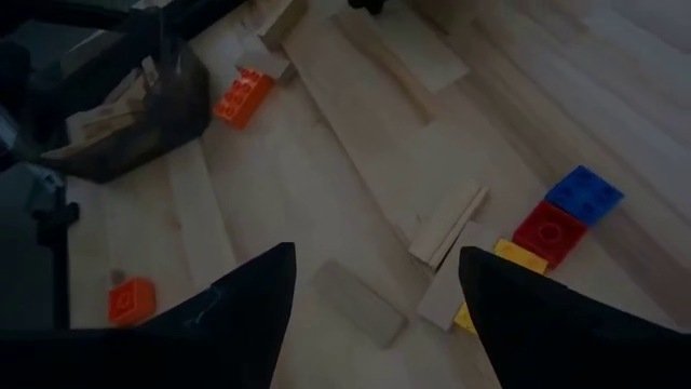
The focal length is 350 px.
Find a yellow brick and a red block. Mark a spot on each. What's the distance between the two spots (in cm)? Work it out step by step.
Yellow brick: at (516, 250), depth ≈ 22.9 cm
Red block: at (551, 232), depth ≈ 22.6 cm
Difference across the image ≈ 2.4 cm
Depth difference = 22.9 - 22.6 = 0.3 cm
Total distance = √(difference across the image² + depth difference²) = √(2.4² + 0.3²) = 2.4 cm
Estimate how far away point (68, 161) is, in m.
0.39
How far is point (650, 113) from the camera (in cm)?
25.4
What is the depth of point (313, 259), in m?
0.30
